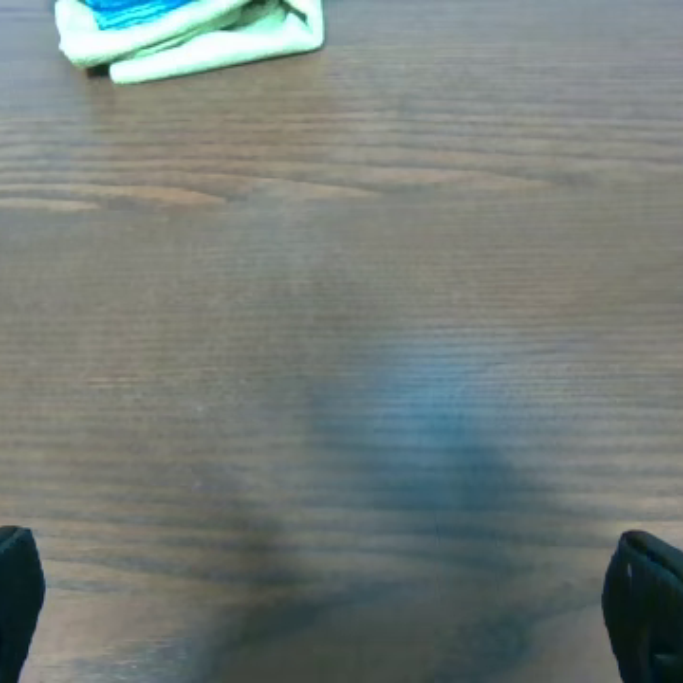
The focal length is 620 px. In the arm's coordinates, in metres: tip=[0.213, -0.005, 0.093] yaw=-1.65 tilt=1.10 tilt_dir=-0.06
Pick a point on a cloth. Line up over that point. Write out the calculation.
Cloth: pixel (164, 38)
Spot straight below the gripper: (322, 673)
Gap right in the image ≈ -0.093 m
Gap up in the image ≈ 0.326 m
Image right, in the arm's axes = (cos(yaw), sin(yaw)) = (cos(-1.65), sin(-1.65)) = (-0.079, -0.997)
Image up, in the arm's axes = (-sin(yaw), cos(yaw)) = (0.997, -0.079)
Move = gap right × image right + gap up × image up = -0.093 × (-0.079, -0.997) + 0.326 × (0.997, -0.079) = (0.332, 0.067) m
Target = tip + move = (0.213, -0.005) + (0.332, 0.067) = (0.545, 0.062) m
Distance to move = √(0.332² + 0.067²) = 0.339 m
Lined up to begin with (within 0.02 m)? 0.339 ≥ 0.02, so no
